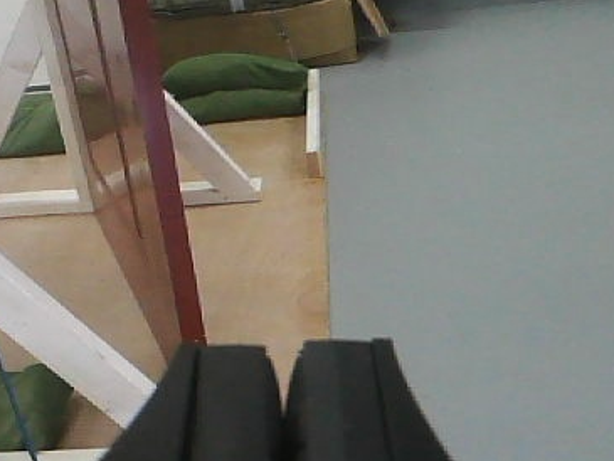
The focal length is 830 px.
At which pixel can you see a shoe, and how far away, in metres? This image doesn't seem to have a shoe in it.
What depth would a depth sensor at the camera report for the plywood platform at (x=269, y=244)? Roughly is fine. 1.9m.
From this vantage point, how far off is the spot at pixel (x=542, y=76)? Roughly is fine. 2.8m.
